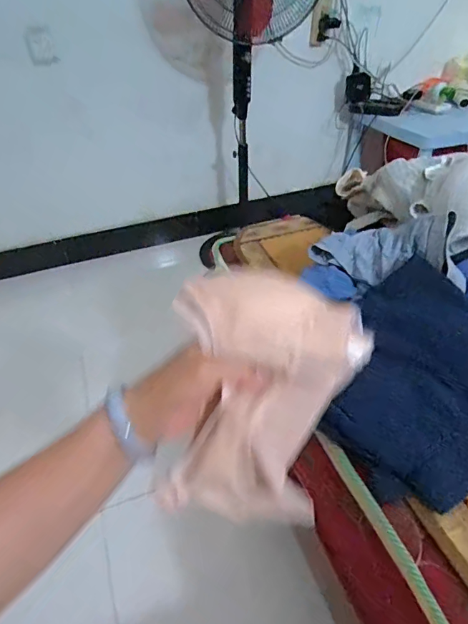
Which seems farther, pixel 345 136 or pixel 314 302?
pixel 345 136

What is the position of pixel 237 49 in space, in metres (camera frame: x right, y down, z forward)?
(0.014, -0.953, 1.580)

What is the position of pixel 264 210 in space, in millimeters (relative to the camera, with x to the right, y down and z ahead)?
(145, -482, 2071)

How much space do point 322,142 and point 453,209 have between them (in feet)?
6.12

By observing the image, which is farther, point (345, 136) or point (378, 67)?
point (345, 136)

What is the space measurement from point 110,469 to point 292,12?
1577 mm

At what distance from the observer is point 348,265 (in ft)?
2.26

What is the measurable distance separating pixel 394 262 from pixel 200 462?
1.451ft

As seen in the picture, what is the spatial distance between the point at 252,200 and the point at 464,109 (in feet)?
3.39

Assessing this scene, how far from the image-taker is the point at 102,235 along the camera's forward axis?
7.046 feet

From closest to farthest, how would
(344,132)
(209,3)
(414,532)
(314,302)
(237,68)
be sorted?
(314,302) < (414,532) < (209,3) < (237,68) < (344,132)

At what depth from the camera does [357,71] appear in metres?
2.03

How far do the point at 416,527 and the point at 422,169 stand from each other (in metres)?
0.57

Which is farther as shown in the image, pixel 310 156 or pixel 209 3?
pixel 310 156

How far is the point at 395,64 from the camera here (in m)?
2.10

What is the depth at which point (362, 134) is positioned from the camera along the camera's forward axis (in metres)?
2.14

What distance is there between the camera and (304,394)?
348 millimetres

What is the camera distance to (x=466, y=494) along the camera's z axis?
438mm

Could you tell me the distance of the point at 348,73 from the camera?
6.829 ft

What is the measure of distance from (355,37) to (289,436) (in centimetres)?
217.7

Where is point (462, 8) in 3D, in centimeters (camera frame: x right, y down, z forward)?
(108.2, -143.7, 205.8)

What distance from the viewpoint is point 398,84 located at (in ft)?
7.02

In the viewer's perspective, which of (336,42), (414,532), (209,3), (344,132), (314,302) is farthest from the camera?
(344,132)
